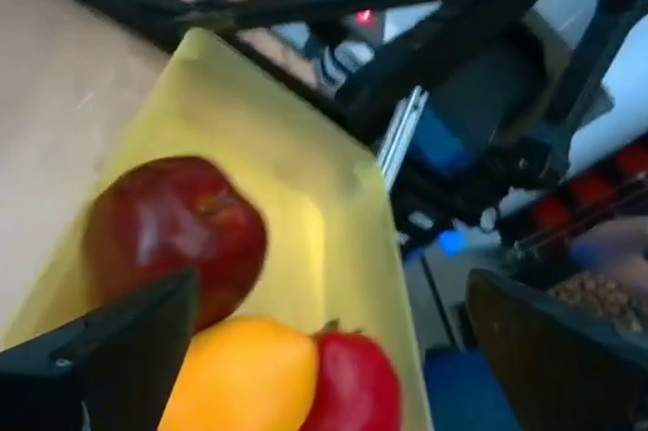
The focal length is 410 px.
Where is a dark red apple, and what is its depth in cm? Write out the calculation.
Position in the image: (176, 236)
Endpoints: (85, 223), (265, 257)
Apparent size = √((265 − 85)² + (257 − 223)²) = 183 px
Actual size ≈ 7.3 cm
Depth = focal length × actual size / apparent size = 410 × 7.3 / 183 = 16.4 cm
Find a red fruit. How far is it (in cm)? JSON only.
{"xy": [356, 381], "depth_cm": 17.9}
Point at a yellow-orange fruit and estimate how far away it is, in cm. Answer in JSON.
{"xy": [251, 375], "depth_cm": 15.0}
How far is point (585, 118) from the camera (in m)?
0.53
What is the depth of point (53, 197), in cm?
20.7
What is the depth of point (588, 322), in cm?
7.2
